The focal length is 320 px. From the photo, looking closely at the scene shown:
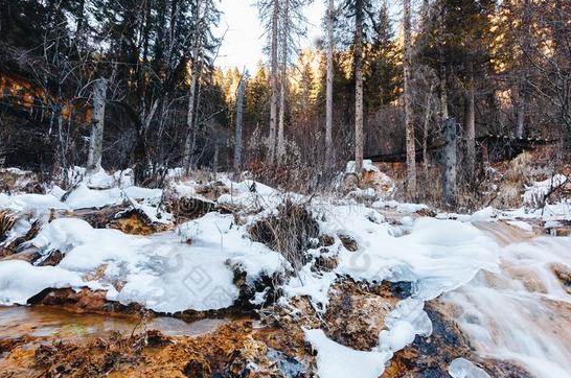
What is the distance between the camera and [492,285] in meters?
2.66

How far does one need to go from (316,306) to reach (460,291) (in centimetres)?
120

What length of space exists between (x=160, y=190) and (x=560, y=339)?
4180 millimetres

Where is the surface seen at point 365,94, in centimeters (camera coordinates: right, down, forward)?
(473, -558, 1883)

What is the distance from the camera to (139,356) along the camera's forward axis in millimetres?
1561

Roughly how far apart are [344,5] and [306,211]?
1284 cm

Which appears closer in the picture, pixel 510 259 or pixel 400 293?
pixel 400 293

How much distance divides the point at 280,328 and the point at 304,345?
195mm

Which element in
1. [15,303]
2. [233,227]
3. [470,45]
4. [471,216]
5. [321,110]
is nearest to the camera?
[15,303]

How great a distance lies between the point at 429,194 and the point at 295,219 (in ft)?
17.5

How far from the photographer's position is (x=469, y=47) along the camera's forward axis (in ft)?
33.4

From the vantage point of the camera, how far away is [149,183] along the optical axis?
186 inches

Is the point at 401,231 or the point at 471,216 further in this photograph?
the point at 471,216

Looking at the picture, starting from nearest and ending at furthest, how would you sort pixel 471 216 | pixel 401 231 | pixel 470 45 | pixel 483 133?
pixel 401 231 → pixel 471 216 → pixel 470 45 → pixel 483 133

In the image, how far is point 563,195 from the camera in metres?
5.51

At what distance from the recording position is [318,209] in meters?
3.30

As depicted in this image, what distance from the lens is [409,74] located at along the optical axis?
9.68m

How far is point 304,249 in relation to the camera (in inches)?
110

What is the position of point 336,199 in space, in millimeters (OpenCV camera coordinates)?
(690, 150, 4330)

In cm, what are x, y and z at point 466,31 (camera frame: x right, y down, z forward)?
(593, -514, 1033)

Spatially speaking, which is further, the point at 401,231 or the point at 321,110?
the point at 321,110

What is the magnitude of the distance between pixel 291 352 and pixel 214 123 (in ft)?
56.9

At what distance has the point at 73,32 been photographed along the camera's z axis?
6.08 metres
